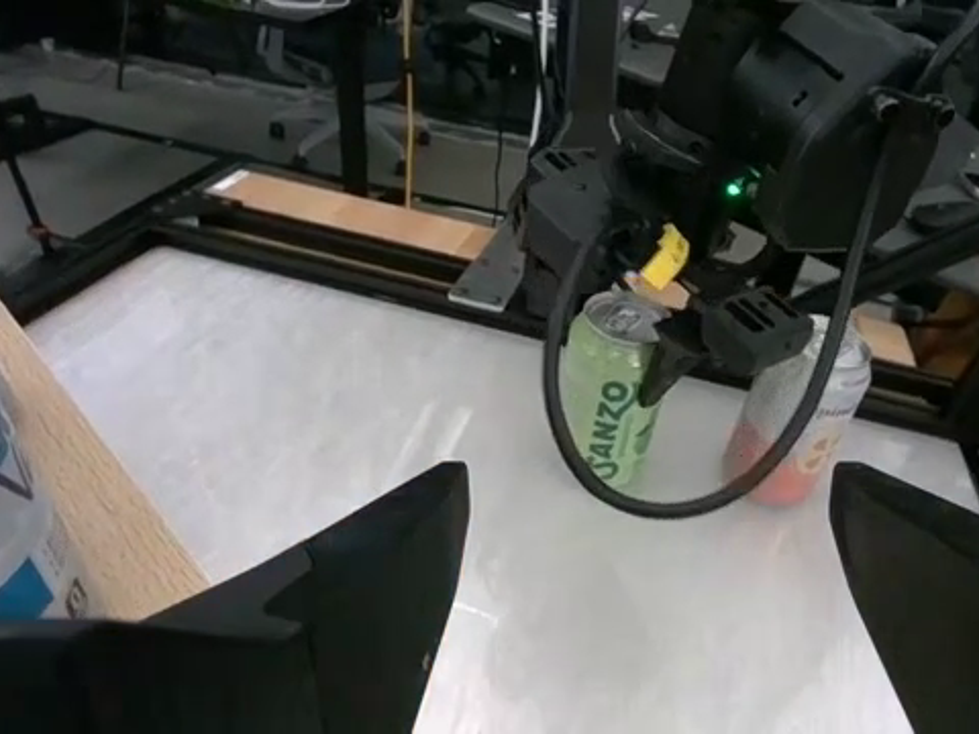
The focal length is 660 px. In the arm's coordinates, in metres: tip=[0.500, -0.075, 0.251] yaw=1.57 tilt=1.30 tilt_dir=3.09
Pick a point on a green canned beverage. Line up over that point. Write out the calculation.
Green canned beverage: pixel (621, 410)
Going straight down, the gripper lands: below the picture
Error right in the picture ~ 0.043 m
Error up in the picture ~ 0.248 m
Picture right, in the arm's axes = (cos(yaw), sin(yaw)) = (cos(1.57), sin(1.57)) = (0.001, 1.000)
Picture up, in the arm's axes = (-sin(yaw), cos(yaw)) = (-1.000, 0.001)
Move = error right * picture right + error up * picture up = 0.043 * (0.001, 1.000) + 0.248 * (-1.000, 0.001) = (-0.248, 0.043) m
Goal = tip + move = (0.500, -0.075) + (-0.248, 0.043) = (0.252, -0.032) m
Length of the move = sqrt((-0.248)**2 + 0.043**2) = 0.252 m
Lined up already (within 0.02 m)? 0.252 >= 0.02, so no
